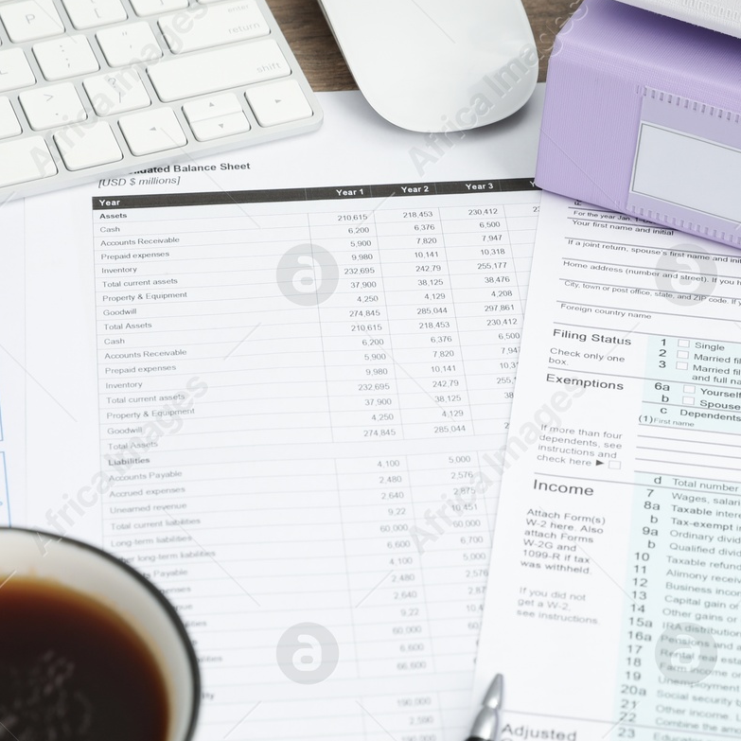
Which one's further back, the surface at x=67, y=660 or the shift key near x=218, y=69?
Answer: shift key near x=218, y=69
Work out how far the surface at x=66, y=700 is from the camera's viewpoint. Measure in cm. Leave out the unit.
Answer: 38.8
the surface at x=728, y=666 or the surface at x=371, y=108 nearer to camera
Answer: surface at x=728, y=666
